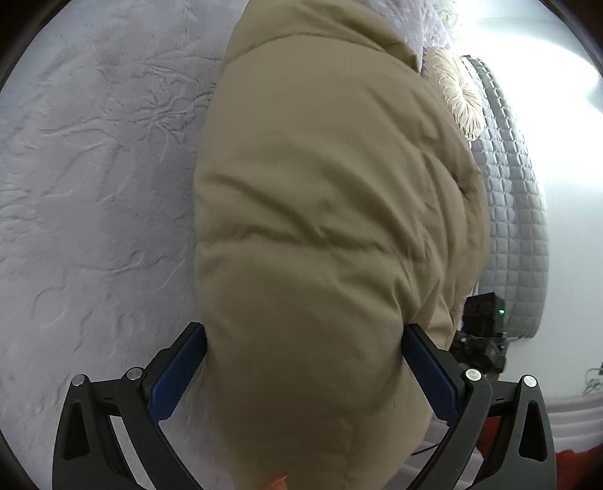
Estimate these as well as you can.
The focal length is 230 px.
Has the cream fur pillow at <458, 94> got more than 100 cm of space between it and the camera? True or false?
False.
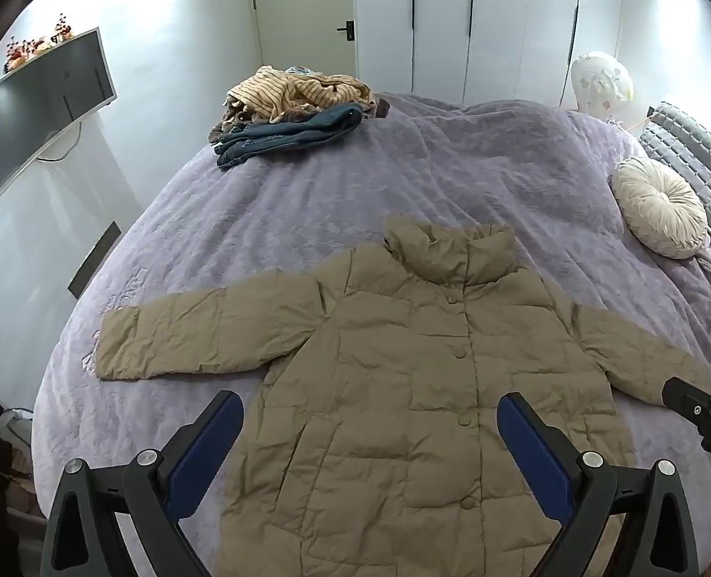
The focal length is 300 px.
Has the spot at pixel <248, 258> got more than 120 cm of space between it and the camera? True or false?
False.
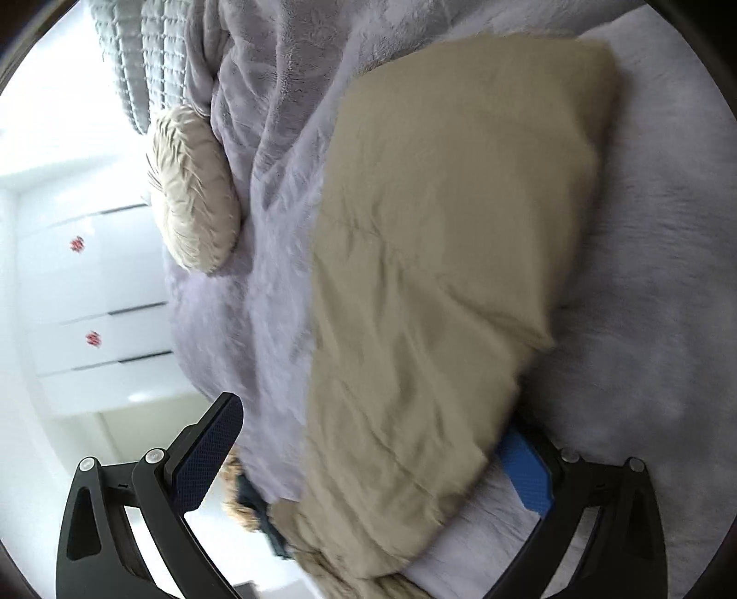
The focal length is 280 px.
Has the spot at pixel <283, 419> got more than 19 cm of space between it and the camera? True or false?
True.
